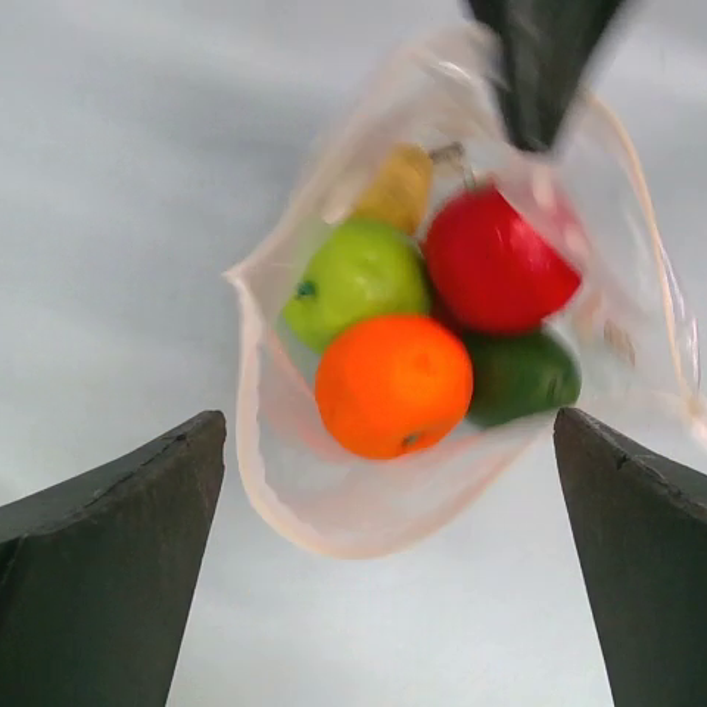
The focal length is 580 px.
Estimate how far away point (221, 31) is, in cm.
43.1
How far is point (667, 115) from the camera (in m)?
0.437
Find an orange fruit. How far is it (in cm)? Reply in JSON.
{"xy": [392, 383], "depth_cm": 24.4}
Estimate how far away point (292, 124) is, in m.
0.420
